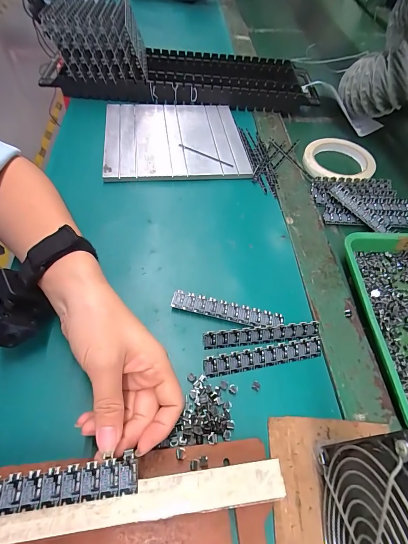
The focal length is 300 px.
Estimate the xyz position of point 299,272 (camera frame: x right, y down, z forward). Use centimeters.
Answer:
(10.5, 0.0, 32.5)

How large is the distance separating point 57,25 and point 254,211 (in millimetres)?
376

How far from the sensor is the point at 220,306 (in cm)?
28.9

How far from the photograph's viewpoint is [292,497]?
213 millimetres

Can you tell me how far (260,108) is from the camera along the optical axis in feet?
1.699

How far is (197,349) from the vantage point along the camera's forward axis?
0.271 metres

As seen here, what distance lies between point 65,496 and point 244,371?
0.153 meters

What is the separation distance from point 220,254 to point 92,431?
211mm

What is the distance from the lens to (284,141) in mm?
465

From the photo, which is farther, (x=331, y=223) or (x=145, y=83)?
(x=145, y=83)

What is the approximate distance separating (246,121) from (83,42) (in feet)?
0.877

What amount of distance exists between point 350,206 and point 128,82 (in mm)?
392

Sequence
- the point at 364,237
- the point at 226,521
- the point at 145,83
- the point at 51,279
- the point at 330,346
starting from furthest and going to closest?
the point at 145,83
the point at 364,237
the point at 330,346
the point at 51,279
the point at 226,521

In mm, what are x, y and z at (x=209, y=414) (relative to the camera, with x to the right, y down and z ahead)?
(5, 113, 234)

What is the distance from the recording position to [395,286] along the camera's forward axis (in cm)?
32.5

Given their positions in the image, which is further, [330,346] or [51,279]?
[330,346]

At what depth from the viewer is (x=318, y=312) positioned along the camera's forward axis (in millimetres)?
299

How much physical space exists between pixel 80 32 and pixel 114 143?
16.5 cm

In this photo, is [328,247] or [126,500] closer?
[126,500]

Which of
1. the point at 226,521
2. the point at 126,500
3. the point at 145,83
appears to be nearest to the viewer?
the point at 126,500

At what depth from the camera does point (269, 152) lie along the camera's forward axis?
44.5 cm

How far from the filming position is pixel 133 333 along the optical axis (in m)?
0.214

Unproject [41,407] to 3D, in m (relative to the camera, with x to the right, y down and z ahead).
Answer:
(-0.135, 0.113, 0.246)
